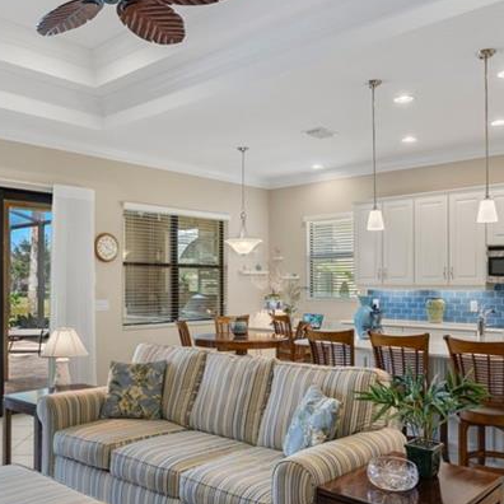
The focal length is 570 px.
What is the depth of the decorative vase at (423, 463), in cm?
230.9
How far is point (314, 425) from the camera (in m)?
2.82
